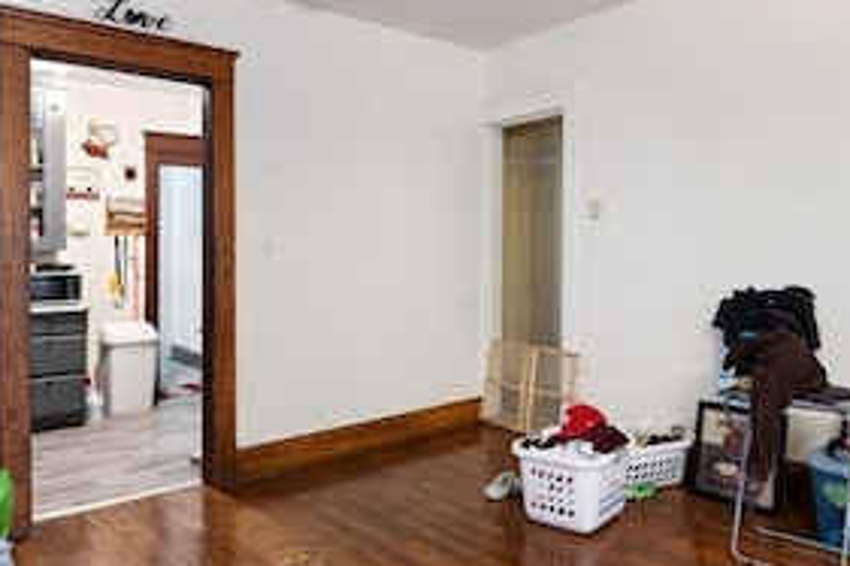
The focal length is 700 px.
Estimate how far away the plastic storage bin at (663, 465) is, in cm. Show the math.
Edges: (627, 462), (688, 462)
True size ≈ 30.5 cm
Size in pixels = 688 − 627 = 61 px
Depth = focal length × true size ÷ size in pixels = 700 × 30.5 ÷ 61 = 350.0 cm
